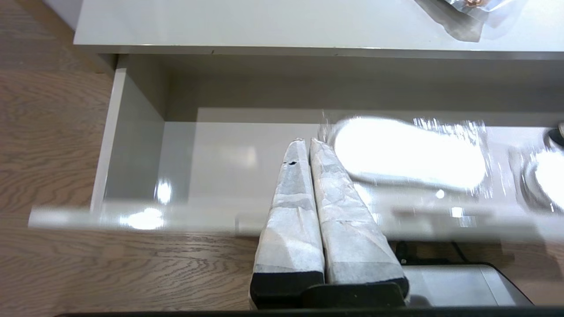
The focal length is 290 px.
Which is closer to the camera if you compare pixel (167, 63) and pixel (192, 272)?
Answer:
pixel (167, 63)
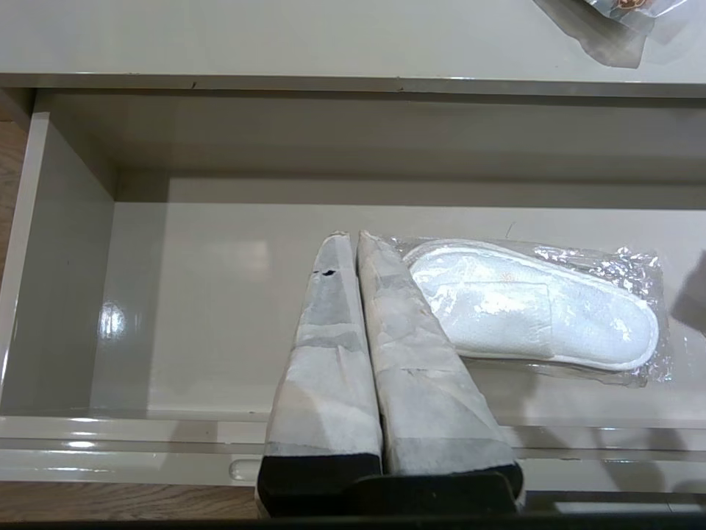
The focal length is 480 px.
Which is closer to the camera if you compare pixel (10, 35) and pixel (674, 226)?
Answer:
pixel (10, 35)
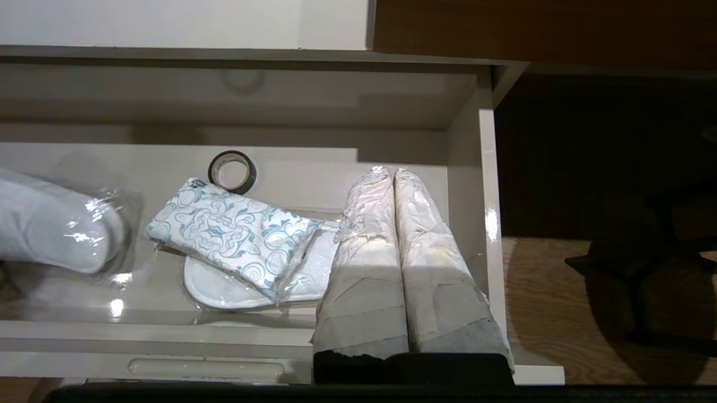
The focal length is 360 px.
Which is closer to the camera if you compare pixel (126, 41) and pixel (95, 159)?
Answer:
pixel (126, 41)
